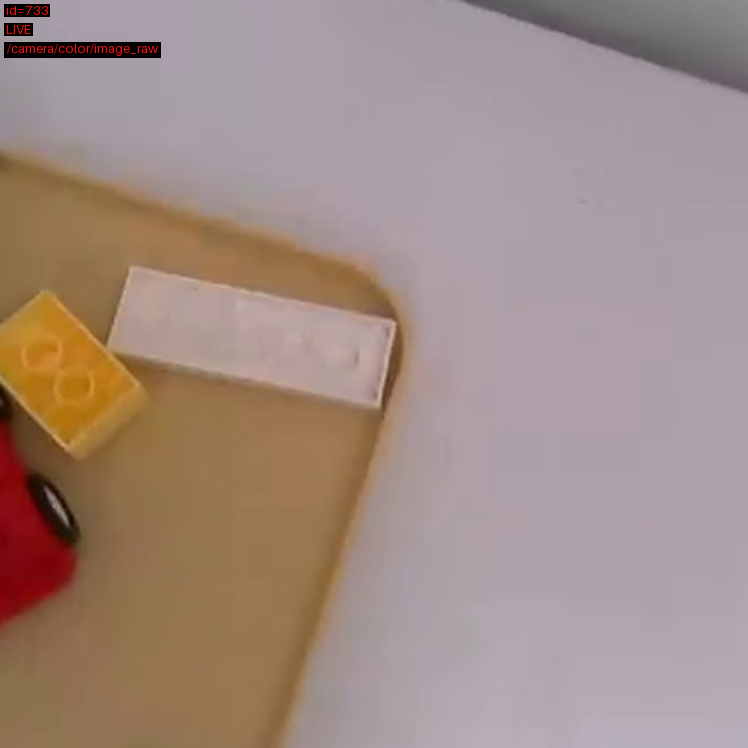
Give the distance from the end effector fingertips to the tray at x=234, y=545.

22.0 centimeters

